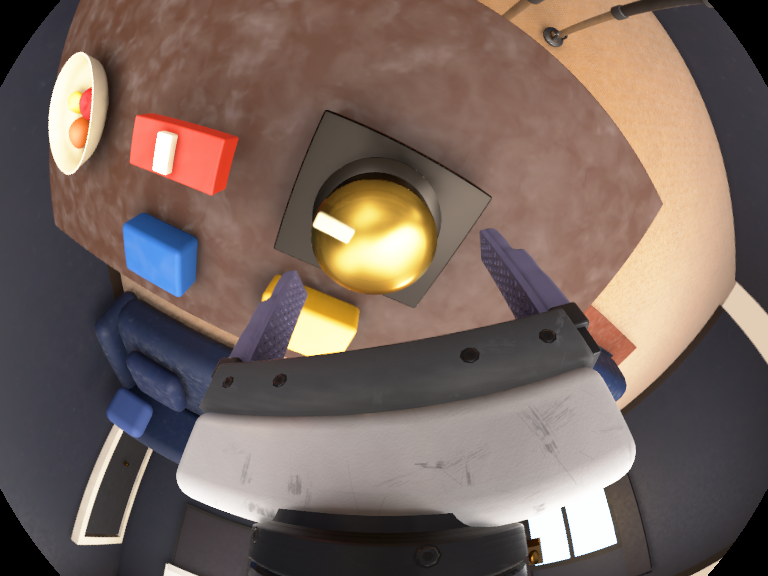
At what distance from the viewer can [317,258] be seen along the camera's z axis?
0.622 feet

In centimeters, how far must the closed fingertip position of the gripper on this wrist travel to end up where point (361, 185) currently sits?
5.4

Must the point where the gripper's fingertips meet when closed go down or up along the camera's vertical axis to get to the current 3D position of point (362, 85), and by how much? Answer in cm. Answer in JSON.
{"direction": "up", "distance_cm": 17.6}

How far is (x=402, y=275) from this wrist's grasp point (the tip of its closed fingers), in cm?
4.0

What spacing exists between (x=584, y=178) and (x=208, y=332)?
1987mm

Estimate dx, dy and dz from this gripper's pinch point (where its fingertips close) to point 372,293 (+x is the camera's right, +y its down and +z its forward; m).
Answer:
(-0.011, 0.019, 0.054)

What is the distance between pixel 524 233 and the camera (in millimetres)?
275

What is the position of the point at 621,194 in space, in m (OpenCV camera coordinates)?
(0.318, -0.125, 0.230)

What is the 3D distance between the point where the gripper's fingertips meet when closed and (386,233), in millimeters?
29

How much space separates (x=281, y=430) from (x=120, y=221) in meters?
0.478

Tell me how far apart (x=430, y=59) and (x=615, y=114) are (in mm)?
1314

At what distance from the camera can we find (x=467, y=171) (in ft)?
0.787

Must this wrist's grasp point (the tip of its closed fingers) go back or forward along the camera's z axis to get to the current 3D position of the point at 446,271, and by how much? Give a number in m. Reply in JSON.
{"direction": "forward", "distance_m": 0.156}

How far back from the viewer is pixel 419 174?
193 millimetres

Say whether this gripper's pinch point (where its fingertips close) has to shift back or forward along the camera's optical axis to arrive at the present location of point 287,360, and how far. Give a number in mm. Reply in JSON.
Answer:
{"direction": "back", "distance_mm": 81}

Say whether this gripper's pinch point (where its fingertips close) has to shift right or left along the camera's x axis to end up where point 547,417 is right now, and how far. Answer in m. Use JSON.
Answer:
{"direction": "right", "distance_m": 0.029}

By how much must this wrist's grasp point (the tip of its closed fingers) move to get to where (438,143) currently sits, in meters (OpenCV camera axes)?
(0.051, -0.127, 0.073)

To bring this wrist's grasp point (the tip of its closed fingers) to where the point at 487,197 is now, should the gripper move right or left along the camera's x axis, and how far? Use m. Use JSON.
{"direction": "right", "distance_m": 0.088}

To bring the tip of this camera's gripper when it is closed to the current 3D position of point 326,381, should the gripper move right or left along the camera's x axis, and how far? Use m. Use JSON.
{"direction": "left", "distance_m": 0.017}

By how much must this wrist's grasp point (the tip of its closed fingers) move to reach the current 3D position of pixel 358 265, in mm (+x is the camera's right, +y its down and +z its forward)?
(-20, -2, 34)
